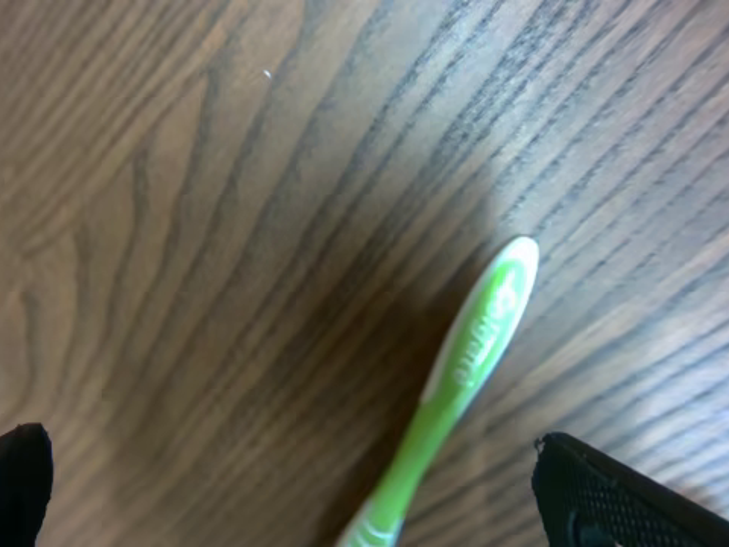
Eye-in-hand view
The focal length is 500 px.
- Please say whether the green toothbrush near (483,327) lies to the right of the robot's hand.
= yes
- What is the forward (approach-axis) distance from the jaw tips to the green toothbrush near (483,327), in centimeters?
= 3.7
